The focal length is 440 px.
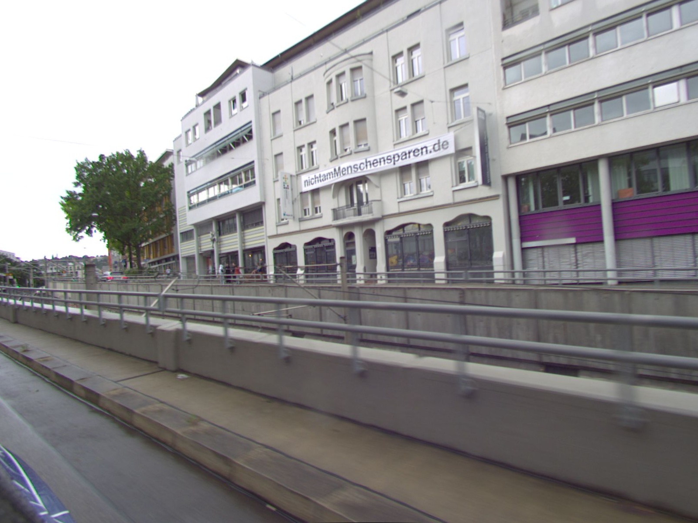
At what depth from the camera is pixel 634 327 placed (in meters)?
8.95

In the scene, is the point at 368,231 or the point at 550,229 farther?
the point at 368,231

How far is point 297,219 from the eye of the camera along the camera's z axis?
33866 millimetres

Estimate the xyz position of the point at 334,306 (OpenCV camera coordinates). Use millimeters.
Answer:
(-508, 1554, 15378)

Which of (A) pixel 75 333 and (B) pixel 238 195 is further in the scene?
(B) pixel 238 195

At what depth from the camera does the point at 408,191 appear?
27003mm

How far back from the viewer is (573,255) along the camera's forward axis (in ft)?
69.4

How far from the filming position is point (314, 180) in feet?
105

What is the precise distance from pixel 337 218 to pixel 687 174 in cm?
1993

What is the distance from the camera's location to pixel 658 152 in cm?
1857

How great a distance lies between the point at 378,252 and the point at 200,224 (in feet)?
80.5

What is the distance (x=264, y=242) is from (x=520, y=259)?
22773 mm

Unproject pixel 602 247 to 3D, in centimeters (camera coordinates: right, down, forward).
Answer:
(1208, -65, 2020)

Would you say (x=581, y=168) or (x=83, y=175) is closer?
(x=581, y=168)

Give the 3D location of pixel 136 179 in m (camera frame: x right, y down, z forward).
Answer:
(-29.69, -11.16, 62.36)

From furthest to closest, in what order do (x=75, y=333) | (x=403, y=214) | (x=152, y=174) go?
(x=152, y=174)
(x=403, y=214)
(x=75, y=333)

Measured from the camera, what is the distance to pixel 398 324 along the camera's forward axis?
13.4 m

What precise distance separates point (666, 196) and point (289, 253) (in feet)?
81.1

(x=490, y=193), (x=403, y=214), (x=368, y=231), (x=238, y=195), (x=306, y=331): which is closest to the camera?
(x=306, y=331)

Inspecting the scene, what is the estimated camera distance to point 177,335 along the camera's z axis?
78.8 feet

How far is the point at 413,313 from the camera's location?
13.0 meters

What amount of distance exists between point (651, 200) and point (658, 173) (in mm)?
5612

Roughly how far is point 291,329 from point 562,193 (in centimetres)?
1497
